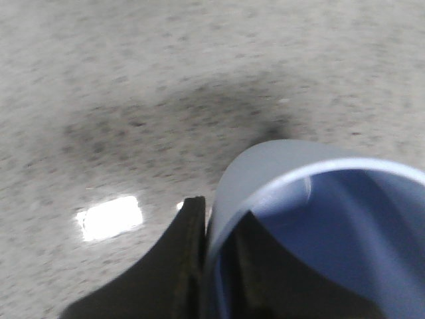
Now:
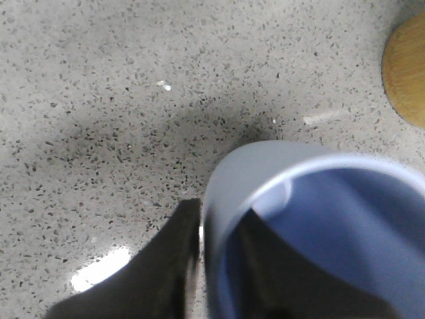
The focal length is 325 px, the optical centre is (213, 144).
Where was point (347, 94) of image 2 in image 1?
out of view
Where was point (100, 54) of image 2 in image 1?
out of view
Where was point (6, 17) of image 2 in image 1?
out of view
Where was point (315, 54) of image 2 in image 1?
out of view
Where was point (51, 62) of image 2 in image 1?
out of view
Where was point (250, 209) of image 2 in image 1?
on the gripper
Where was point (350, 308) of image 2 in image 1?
on the gripper
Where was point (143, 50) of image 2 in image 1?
out of view
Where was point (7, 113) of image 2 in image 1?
out of view
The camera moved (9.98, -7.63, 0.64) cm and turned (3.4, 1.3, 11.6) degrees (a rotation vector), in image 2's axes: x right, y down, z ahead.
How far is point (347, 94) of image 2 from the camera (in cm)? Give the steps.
Same point in image 1: out of view, so can't triangulate
Estimated depth: about 21.4 cm
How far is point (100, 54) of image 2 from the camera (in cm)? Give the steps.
Same point in image 1: out of view, so can't triangulate
Estimated depth: about 18.8 cm
